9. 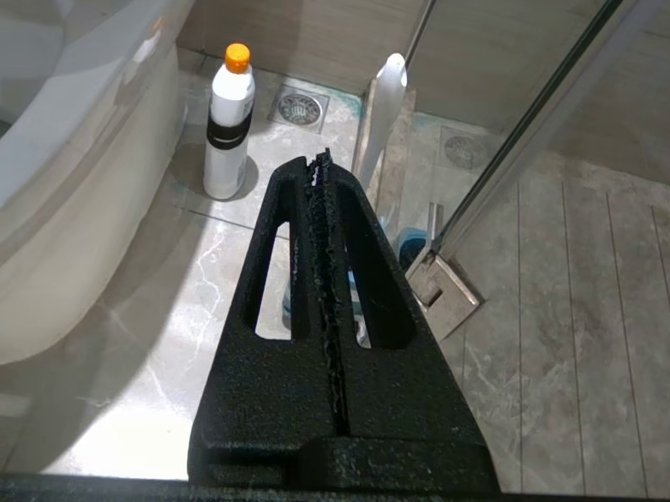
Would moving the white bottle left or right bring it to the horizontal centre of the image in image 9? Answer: right
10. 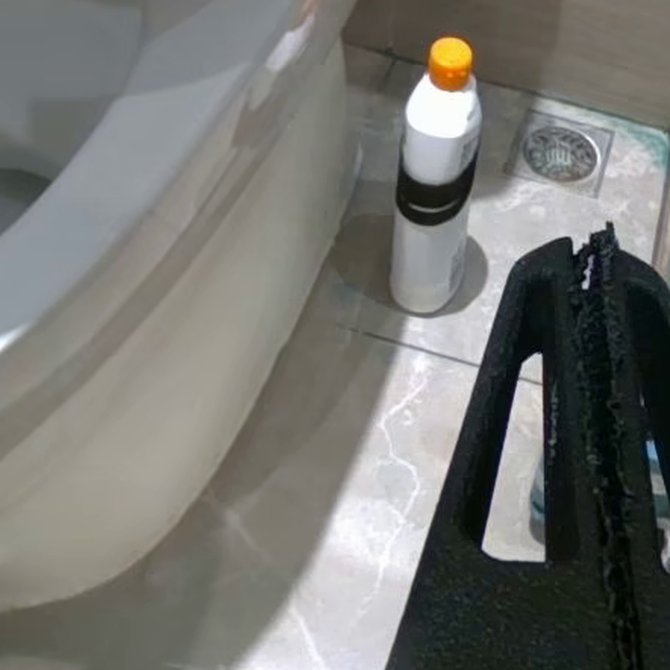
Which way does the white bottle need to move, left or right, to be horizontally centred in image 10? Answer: left
